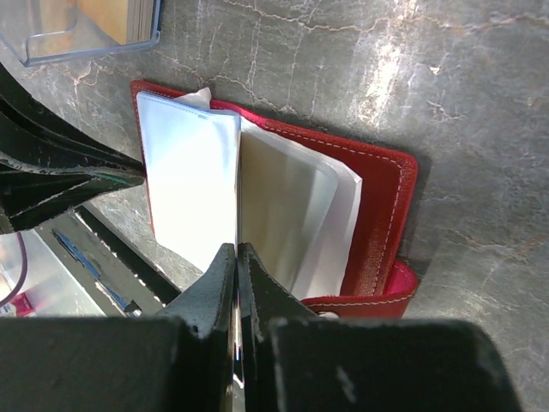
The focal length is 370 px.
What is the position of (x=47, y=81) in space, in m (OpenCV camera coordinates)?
(-0.183, -0.101, 0.282)

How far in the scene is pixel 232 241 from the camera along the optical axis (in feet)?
0.613

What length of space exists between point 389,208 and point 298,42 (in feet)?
0.219

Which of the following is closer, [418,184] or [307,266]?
[418,184]

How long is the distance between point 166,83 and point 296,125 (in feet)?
0.270

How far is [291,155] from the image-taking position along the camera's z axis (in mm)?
150

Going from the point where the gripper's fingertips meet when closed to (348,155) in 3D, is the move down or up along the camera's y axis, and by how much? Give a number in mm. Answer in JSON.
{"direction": "up", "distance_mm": 36}

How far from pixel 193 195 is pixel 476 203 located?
12.7 centimetres

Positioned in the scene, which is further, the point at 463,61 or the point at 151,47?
the point at 151,47

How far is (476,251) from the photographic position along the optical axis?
0.122 meters

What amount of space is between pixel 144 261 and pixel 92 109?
0.406 feet

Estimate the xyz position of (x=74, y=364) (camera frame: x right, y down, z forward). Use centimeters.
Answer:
(-1.7, 1.3, 2.9)

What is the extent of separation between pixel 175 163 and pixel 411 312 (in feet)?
0.423

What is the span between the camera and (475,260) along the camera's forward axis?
0.405ft

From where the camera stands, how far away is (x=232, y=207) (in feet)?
0.583

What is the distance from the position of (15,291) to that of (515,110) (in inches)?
20.79

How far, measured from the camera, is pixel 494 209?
11.4 cm

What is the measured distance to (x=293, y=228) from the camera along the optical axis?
163mm

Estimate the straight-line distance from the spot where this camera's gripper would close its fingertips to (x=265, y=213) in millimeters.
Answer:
29

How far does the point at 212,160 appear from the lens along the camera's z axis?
0.570 feet

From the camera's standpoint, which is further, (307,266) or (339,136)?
(307,266)

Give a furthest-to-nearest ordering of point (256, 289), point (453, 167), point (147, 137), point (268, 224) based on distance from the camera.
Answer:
point (147, 137)
point (268, 224)
point (453, 167)
point (256, 289)

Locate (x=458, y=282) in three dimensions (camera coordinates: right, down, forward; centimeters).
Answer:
(6.1, 2.6, 13.0)

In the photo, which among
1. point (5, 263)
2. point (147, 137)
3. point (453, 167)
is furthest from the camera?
point (5, 263)

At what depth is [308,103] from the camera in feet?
0.457

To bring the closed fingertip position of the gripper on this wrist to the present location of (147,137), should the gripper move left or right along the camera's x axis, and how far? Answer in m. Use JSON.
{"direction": "left", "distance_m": 0.054}

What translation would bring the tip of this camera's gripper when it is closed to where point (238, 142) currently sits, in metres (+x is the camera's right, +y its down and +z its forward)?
(-0.001, -0.046, 0.015)
